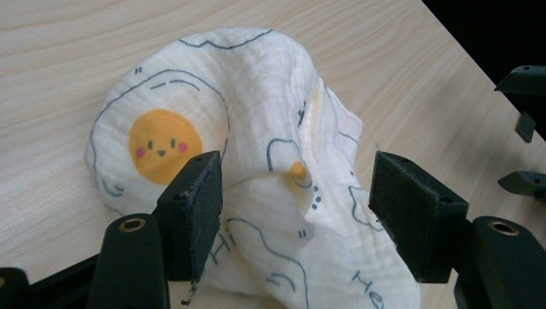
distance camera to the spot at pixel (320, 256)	11.4cm
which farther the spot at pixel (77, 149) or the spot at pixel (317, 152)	The spot at pixel (317, 152)
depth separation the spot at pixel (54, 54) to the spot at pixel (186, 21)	4.4cm
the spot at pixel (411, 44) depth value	29.6cm
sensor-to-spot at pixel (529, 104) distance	33.6cm
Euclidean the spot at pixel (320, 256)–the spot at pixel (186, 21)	17.0cm
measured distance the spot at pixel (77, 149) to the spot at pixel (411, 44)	31.3cm
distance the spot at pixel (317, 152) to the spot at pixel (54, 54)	15.1cm
